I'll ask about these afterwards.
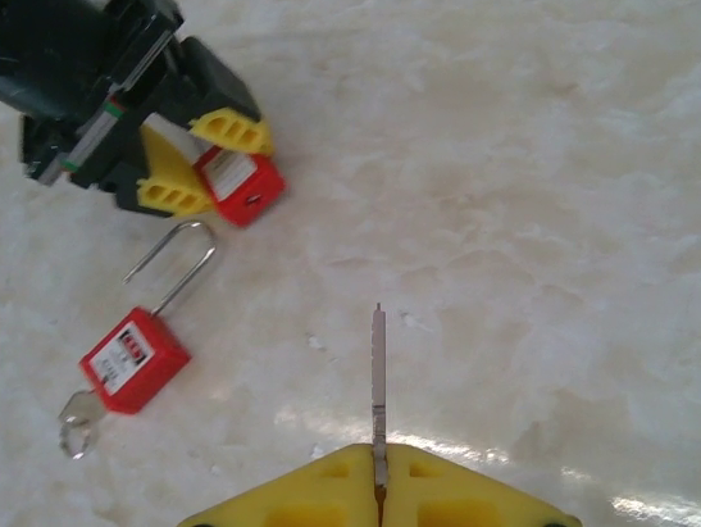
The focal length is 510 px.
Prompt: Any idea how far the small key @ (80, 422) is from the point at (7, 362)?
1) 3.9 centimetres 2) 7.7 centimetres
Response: 2

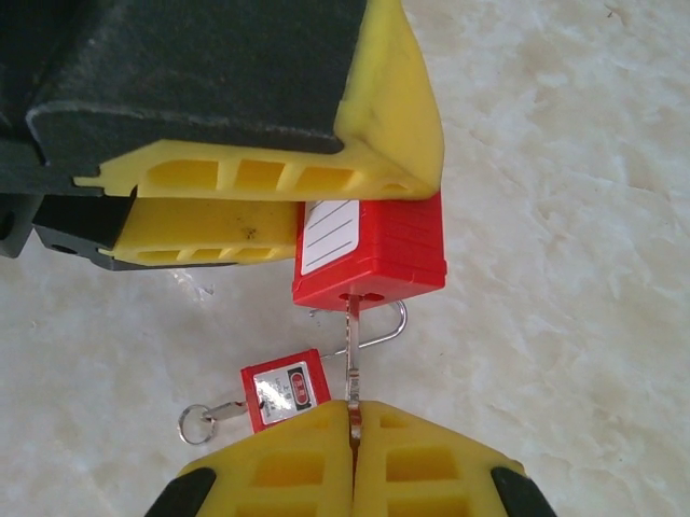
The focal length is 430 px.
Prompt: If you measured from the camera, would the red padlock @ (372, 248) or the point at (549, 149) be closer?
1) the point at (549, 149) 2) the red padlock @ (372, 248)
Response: 2

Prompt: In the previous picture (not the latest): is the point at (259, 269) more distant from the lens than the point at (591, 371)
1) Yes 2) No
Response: 1

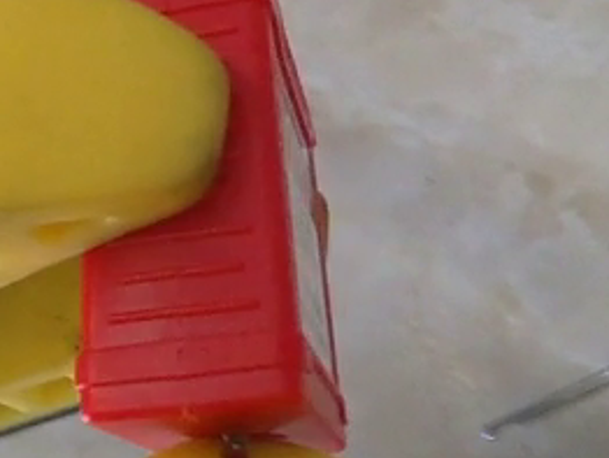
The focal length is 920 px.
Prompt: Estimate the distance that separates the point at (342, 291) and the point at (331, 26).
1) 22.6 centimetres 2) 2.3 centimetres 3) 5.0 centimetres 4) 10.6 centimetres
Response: 4

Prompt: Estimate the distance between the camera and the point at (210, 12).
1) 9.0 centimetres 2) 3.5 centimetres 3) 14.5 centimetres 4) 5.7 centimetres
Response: 1

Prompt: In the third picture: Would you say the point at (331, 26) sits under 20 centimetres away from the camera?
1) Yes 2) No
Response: 2

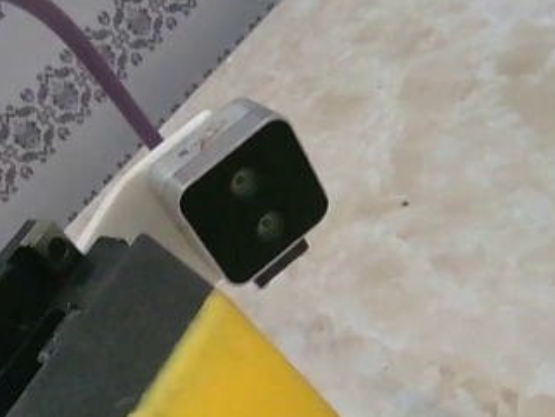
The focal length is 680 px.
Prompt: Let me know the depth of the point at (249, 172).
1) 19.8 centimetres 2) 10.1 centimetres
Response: 1

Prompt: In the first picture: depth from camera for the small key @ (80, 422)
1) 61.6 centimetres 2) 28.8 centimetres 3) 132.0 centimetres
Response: 2

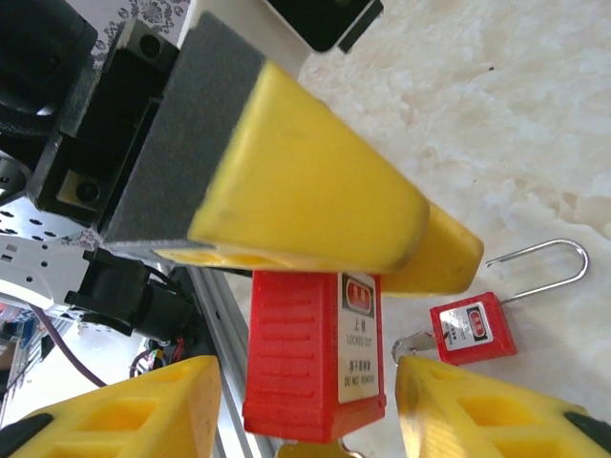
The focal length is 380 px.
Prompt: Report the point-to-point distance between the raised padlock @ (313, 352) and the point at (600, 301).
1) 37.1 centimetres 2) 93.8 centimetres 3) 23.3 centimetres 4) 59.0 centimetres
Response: 3

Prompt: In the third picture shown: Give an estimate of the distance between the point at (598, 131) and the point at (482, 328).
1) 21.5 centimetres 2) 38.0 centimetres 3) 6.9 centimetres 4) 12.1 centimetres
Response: 3

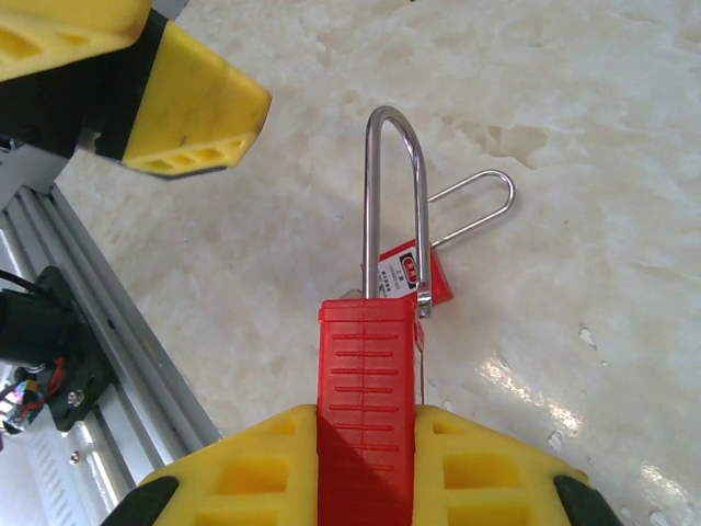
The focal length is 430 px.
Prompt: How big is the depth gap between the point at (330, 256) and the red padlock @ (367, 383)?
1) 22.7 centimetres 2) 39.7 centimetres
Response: 1

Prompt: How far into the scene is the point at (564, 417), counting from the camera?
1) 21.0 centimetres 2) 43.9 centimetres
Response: 1

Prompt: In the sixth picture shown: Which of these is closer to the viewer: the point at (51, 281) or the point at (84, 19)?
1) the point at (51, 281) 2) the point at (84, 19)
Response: 2

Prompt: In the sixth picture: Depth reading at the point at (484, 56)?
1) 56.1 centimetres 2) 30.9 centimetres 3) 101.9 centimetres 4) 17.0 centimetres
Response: 2

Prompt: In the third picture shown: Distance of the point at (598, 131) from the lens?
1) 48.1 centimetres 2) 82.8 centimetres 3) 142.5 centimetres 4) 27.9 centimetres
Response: 4

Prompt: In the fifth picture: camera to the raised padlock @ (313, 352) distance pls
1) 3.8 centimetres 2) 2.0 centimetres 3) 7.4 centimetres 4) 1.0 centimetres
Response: 3

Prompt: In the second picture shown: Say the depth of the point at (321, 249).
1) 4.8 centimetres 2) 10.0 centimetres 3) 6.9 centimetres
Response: 2

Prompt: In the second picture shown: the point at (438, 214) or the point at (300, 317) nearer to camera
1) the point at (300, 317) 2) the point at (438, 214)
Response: 2

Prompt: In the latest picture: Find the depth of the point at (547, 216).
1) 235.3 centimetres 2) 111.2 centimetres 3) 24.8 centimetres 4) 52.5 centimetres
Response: 3

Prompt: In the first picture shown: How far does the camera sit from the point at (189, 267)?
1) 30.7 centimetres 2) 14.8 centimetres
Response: 1

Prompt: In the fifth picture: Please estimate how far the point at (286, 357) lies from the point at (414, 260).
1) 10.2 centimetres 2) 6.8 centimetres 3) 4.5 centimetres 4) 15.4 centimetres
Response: 3

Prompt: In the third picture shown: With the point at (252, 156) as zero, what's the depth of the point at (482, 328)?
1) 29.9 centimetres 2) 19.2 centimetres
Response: 2

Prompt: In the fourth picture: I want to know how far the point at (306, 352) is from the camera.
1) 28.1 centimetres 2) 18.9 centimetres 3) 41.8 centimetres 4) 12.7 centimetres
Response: 3

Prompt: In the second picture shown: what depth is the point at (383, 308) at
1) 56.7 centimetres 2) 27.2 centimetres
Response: 2

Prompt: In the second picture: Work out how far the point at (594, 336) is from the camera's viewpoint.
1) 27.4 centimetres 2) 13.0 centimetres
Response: 1

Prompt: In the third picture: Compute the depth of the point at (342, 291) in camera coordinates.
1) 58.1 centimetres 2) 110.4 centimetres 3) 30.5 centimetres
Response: 3

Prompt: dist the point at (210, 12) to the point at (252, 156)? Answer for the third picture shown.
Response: 1.6 centimetres

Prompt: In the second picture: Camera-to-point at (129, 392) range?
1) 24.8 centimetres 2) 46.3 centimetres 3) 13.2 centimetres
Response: 1

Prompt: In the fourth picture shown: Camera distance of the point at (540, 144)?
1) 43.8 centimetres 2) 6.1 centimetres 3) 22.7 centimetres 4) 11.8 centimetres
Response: 1

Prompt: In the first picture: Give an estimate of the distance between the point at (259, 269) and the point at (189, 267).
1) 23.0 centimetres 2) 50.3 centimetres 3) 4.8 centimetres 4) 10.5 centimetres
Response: 3

